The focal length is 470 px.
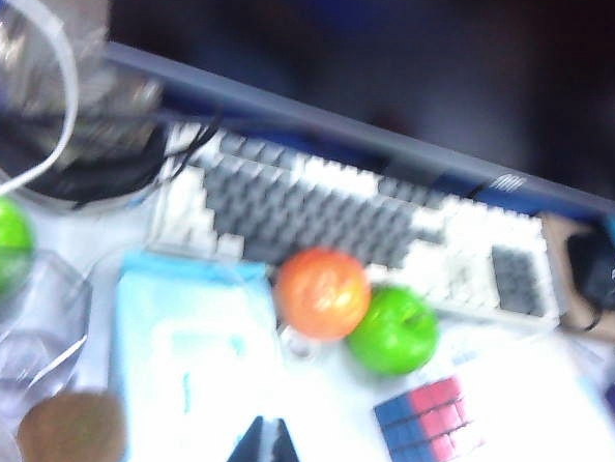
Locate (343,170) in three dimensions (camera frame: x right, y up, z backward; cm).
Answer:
(3.7, 6.3, -49.1)

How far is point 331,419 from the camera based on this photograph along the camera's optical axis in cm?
39.3

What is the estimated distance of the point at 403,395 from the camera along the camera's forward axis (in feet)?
1.240

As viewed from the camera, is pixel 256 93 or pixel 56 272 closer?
pixel 256 93

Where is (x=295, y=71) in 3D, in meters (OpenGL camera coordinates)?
(-0.007, 0.097, -0.288)

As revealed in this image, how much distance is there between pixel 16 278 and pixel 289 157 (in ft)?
0.838

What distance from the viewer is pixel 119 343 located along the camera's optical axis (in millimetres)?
326

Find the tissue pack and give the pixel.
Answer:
(192, 347)

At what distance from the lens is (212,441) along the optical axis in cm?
31.0

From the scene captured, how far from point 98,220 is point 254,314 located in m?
0.163

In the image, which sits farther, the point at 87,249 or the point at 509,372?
the point at 509,372

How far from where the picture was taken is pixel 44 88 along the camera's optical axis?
34.8cm

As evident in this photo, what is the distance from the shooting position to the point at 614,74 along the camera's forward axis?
0.960 feet

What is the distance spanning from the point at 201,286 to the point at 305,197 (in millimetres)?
143

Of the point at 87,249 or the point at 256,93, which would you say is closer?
the point at 256,93

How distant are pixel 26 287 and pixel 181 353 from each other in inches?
4.68

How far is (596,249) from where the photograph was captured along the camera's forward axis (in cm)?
59.3

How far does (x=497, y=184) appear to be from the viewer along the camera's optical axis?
0.384 metres
